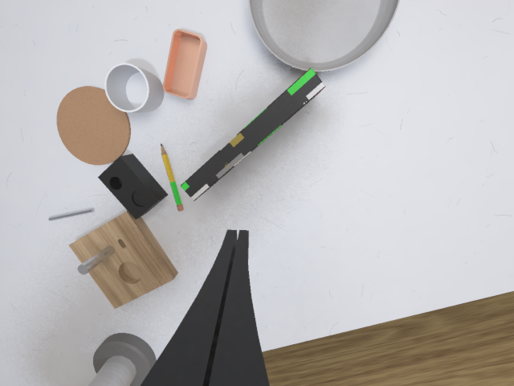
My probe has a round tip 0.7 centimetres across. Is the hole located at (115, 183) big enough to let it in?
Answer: Yes.
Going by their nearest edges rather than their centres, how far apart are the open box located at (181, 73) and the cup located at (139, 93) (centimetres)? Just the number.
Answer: 0.6
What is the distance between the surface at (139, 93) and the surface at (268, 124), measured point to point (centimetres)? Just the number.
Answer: 18.2
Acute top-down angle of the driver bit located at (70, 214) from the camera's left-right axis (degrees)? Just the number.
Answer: 13
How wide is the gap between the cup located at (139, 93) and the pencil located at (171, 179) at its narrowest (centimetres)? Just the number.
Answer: 3.8
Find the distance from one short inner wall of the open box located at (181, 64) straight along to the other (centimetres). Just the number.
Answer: 6.2
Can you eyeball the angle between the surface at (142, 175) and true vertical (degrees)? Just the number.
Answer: 1
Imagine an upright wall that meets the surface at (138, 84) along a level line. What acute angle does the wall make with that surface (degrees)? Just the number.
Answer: 90
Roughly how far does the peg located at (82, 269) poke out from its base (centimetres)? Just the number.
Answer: 5.1
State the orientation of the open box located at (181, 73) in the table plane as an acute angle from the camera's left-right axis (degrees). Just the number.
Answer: 74
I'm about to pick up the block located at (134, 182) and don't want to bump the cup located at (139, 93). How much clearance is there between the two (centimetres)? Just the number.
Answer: 5.2
